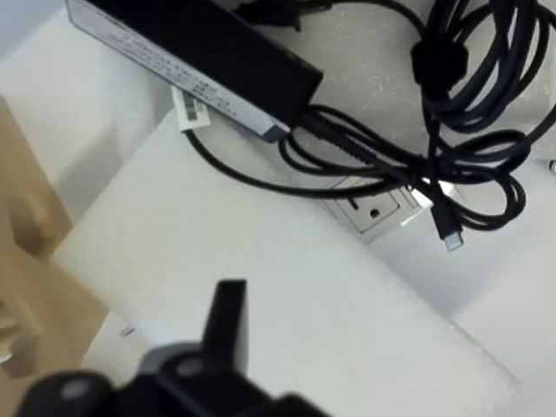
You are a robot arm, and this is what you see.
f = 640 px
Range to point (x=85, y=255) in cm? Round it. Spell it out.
Thirty-five centimetres
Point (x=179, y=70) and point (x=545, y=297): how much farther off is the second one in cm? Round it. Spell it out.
Ten centimetres
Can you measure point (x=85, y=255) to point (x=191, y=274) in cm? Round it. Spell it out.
Six centimetres
